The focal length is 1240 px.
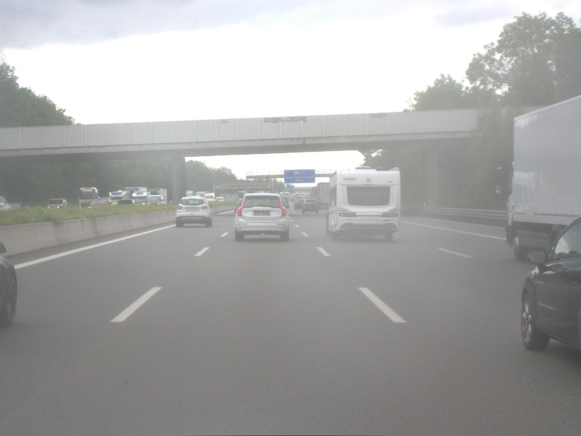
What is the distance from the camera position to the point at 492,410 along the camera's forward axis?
8.99 metres

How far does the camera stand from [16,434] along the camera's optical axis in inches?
311

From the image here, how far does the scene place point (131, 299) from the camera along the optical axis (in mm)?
18259

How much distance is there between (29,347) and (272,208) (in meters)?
30.1

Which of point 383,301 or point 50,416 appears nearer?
point 50,416

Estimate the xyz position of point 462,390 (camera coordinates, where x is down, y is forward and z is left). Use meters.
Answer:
(1.35, 9.84, -1.36)

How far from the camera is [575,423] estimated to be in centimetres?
850

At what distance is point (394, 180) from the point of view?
42.7 m

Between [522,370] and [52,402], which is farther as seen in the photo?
[522,370]

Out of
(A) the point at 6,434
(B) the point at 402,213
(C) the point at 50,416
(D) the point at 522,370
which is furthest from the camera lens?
(B) the point at 402,213

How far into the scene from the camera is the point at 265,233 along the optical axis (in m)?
42.7

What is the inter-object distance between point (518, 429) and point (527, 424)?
115mm

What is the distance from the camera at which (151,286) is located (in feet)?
68.9

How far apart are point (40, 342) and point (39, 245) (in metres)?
22.1

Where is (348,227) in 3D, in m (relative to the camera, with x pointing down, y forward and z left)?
(0.34, 42.82, -1.98)

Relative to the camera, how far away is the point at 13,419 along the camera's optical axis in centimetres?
847

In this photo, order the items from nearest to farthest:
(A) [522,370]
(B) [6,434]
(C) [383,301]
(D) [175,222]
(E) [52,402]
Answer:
(B) [6,434] < (E) [52,402] < (A) [522,370] < (C) [383,301] < (D) [175,222]

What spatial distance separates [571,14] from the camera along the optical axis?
74.0 feet

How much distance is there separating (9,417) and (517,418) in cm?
351

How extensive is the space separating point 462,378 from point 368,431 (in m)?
2.59

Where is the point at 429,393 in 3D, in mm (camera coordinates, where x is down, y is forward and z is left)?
(1365, 9757, -1087)

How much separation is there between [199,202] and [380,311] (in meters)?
49.2

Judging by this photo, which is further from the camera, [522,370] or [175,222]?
[175,222]
